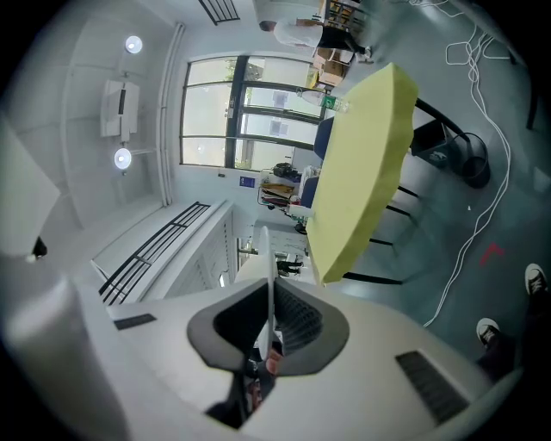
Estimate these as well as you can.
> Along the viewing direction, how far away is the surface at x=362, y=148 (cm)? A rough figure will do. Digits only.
50
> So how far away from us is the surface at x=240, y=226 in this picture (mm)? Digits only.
4571
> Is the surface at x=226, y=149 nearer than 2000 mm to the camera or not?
no
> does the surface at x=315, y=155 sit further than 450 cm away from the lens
no
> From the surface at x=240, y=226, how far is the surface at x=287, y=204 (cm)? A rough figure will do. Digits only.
203
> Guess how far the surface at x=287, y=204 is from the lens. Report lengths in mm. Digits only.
3477
